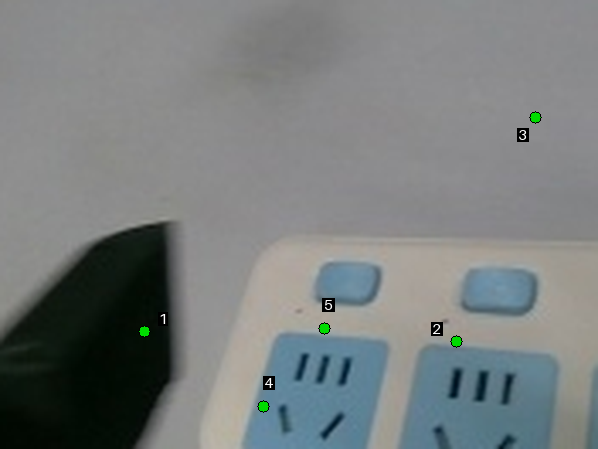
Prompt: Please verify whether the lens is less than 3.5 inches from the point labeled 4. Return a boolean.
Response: false

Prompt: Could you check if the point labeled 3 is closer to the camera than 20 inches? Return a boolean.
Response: true

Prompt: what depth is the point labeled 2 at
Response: 7.1 inches

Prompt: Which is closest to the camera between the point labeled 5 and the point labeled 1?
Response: the point labeled 1

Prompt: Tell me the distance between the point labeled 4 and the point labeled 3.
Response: 5.1 inches

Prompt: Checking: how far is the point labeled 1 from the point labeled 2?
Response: 4.3 inches

